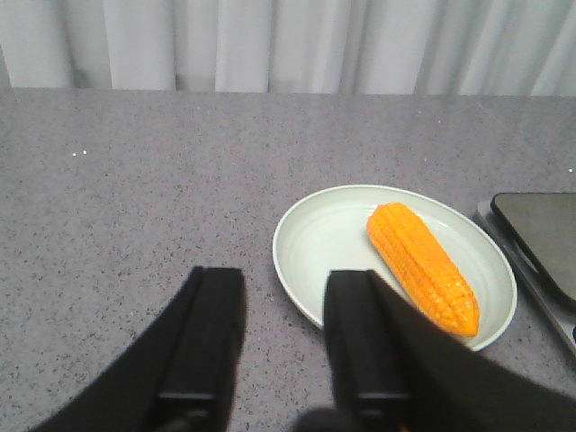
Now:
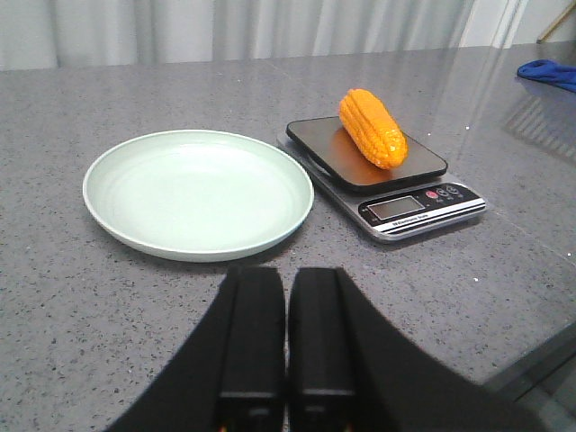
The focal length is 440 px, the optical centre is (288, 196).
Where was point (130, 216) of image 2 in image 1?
[312, 275]
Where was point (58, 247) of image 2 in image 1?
hidden
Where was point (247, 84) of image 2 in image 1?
[447, 126]
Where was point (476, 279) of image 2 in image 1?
out of view
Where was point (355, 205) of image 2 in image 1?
[569, 326]
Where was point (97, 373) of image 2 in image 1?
out of view
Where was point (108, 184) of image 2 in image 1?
[296, 235]
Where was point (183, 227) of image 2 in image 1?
hidden
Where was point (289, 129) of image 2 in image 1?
[494, 201]
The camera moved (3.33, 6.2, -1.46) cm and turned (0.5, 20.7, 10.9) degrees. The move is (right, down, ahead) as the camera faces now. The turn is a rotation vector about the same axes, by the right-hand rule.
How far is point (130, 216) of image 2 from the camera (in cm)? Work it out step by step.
Match in image 1: (312, 275)
Lens distortion: small
With the camera's turn undone = (312, 275) rotated by (-0.5, -20.7, -10.9) degrees = (166, 292)
Disparity in y = 292 − 216 = 76 px
Pixels from centre = 292 − 196 = 96 px
Depth = (focal length × move down − pixels from centre × move ahead) / disparity = (440 × 6.2 − 96 × (-1.46)) / 76 = (2728 − (-140.16)) / 76 = 2868.16 / 76 = 37.7 cm
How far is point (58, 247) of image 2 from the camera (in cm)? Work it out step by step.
Match in image 1: hidden, so can't triangulate
Depth ≈ 34.2 cm
